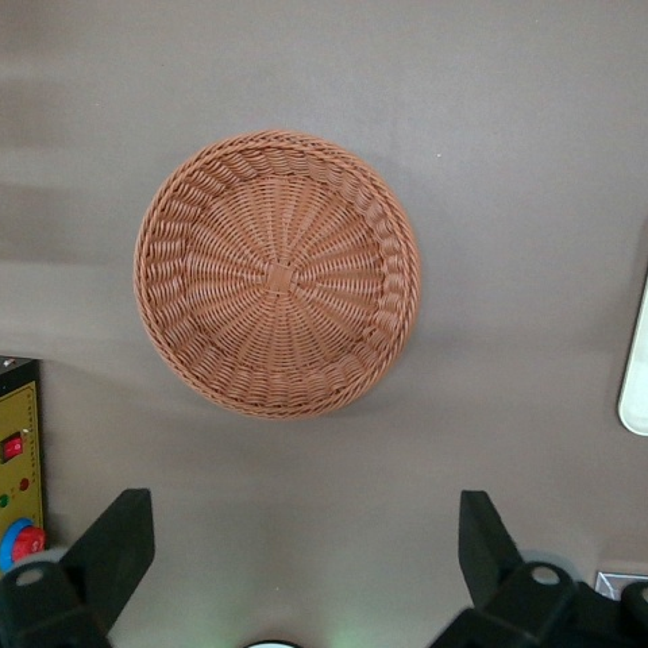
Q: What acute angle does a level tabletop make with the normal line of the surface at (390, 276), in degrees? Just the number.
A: 36
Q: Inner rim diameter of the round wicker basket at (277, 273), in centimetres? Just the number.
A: 27
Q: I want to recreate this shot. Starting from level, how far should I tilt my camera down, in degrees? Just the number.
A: 78
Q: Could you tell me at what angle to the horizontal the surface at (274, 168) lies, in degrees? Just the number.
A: 53
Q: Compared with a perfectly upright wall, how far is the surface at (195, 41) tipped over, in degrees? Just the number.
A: 90
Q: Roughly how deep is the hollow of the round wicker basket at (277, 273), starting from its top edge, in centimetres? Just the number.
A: 4
